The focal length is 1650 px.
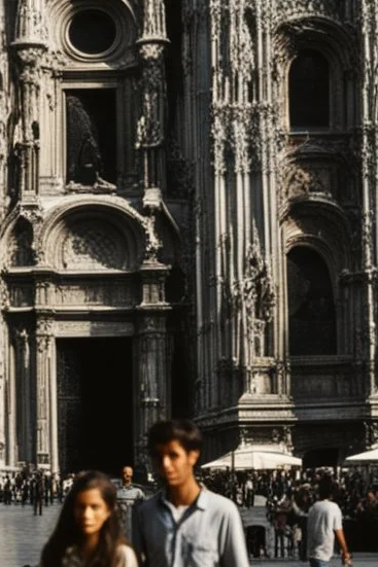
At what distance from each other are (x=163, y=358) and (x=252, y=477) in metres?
5.18

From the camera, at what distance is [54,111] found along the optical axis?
50036 millimetres

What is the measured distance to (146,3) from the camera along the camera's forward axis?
49.6 meters

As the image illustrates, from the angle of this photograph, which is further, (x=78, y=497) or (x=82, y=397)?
(x=82, y=397)

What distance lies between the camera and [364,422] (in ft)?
153

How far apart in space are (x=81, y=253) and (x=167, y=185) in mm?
3289

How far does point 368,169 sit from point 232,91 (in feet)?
14.8

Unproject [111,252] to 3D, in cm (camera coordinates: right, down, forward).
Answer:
(-230, -92, 4926)

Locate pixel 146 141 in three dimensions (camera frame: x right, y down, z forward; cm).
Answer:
(-125, -420, 4915)

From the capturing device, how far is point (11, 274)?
48372 mm

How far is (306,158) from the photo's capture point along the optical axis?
4952 centimetres

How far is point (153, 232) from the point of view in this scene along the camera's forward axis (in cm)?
4870

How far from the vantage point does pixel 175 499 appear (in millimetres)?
5754

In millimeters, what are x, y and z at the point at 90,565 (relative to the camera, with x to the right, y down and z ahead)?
(-323, 923, 5363)

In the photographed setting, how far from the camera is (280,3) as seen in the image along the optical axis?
49.7 m

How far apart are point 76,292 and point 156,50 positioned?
296 inches

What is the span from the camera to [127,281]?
161 feet

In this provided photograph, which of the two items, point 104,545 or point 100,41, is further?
point 100,41

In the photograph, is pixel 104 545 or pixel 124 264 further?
pixel 124 264

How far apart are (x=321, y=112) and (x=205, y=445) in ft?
35.3

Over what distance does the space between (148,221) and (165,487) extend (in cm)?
4287
